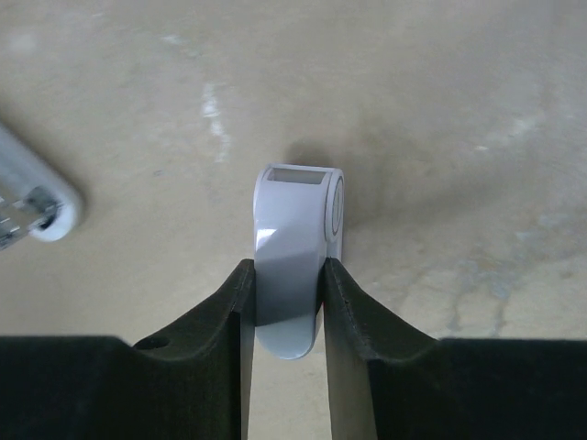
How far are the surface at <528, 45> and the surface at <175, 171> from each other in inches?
approx. 5.4 inches

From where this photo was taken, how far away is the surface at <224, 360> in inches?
approx. 2.8 inches

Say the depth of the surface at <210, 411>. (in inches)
approx. 2.4 inches

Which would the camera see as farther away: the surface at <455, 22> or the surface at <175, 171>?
the surface at <175, 171>

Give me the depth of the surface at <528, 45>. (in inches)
approx. 5.1 inches

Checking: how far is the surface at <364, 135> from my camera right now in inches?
approx. 5.9 inches

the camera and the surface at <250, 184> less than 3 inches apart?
no

